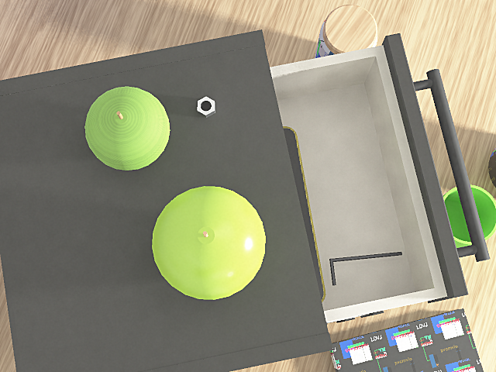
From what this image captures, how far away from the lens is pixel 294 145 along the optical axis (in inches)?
25.79

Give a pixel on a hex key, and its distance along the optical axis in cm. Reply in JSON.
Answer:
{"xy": [357, 258], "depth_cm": 64.0}

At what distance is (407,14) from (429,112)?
141mm

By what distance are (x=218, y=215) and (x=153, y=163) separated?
10.0cm

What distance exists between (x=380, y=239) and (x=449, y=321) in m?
0.32

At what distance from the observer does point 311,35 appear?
1015 mm

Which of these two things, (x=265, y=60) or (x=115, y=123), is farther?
(x=265, y=60)

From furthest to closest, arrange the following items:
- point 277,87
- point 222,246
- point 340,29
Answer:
1. point 340,29
2. point 277,87
3. point 222,246

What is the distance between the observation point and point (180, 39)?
101.5 cm

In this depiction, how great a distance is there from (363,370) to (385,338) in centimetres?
4.7

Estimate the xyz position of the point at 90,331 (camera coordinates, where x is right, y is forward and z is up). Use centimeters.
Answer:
(-11.3, 53.8, -10.4)

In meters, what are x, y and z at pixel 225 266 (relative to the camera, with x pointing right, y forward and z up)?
(-0.014, 0.482, -0.052)

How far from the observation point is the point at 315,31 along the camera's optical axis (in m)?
1.02

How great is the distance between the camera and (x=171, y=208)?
496 mm

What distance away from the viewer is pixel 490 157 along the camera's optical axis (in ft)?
3.19

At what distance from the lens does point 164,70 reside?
57.8 cm

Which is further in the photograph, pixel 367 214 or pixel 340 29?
pixel 340 29

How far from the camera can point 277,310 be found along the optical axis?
540 millimetres
